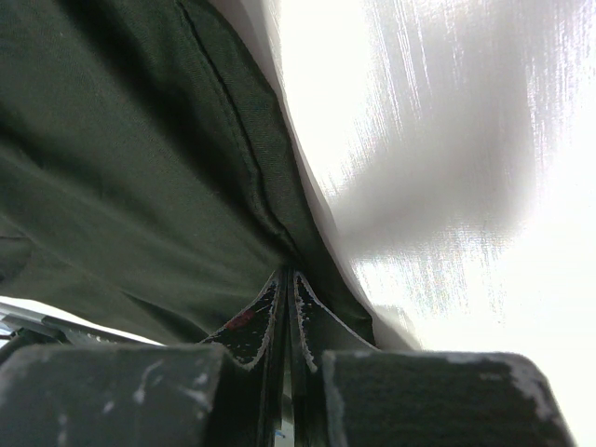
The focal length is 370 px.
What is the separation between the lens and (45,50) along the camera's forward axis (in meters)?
0.126

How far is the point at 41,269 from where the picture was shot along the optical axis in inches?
10.52

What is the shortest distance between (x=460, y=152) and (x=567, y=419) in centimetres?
11.3

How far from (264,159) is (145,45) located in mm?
49

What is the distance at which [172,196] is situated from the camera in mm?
141

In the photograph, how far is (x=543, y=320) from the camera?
10.9 cm

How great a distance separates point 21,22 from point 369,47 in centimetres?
12.0

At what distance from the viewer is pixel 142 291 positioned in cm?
20.3

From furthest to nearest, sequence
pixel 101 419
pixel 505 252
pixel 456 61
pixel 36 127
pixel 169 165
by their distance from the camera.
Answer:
pixel 36 127
pixel 169 165
pixel 505 252
pixel 456 61
pixel 101 419

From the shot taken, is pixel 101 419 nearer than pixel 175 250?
Yes

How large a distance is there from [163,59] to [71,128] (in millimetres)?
64

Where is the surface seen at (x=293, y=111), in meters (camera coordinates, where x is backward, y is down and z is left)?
(-0.103, -0.033, 0.001)

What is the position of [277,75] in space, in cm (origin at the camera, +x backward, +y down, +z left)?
(-9.9, -4.1, 0.5)

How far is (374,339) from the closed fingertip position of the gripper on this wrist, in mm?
45

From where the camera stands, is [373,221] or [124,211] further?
[124,211]

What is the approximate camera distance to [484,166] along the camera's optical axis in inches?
3.47

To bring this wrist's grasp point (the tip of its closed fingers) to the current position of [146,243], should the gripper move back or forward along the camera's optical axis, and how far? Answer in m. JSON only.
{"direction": "forward", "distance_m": 0.025}

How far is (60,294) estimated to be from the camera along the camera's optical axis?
0.290 meters

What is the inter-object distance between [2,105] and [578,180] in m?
0.208

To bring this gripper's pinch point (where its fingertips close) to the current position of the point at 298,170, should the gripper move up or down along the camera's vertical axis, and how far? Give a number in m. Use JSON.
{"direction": "up", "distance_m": 0.038}

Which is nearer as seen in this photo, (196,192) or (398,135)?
(398,135)

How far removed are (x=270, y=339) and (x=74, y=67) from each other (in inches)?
4.54

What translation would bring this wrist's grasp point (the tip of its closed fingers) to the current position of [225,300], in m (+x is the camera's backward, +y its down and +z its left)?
(-0.025, 0.015, 0.031)

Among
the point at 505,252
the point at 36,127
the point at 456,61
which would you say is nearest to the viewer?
the point at 456,61

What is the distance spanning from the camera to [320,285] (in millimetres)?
140

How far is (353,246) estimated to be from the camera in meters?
0.126

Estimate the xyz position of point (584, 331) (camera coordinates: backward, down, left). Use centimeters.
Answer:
(-10.5, 3.1, -8.3)
